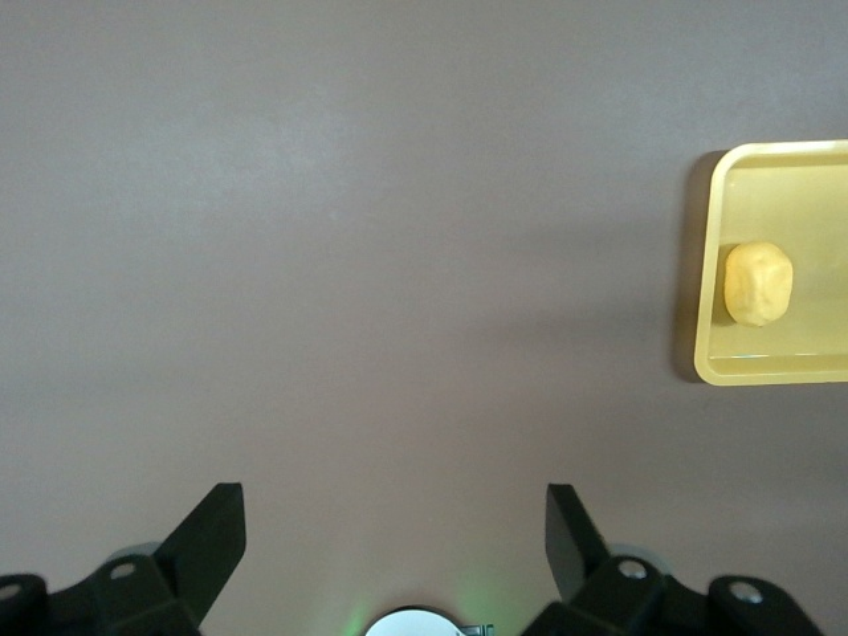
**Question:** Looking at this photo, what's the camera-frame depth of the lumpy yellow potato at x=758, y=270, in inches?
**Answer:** 20.7 in.

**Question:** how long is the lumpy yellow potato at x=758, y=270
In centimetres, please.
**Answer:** 8.7 cm.

